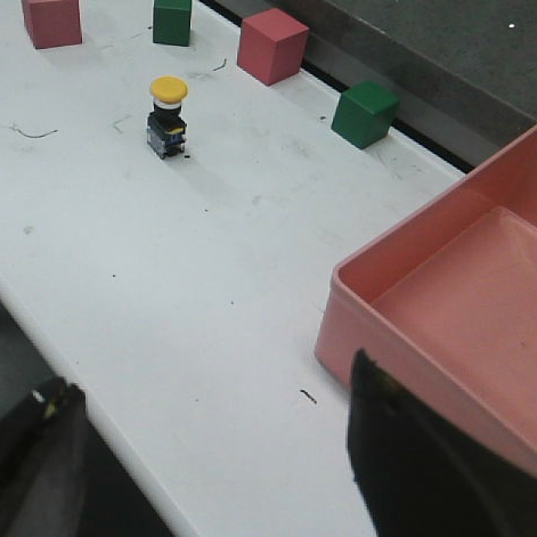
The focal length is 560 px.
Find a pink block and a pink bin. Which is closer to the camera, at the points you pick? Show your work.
Pink block: at (273, 39), depth ≈ 66.8 cm
Pink bin: at (455, 299), depth ≈ 51.2 cm
Compare the depths: 51.2 < 66.8
Closer: pink bin
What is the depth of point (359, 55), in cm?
66.9
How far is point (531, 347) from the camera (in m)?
0.488
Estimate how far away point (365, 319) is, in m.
0.381
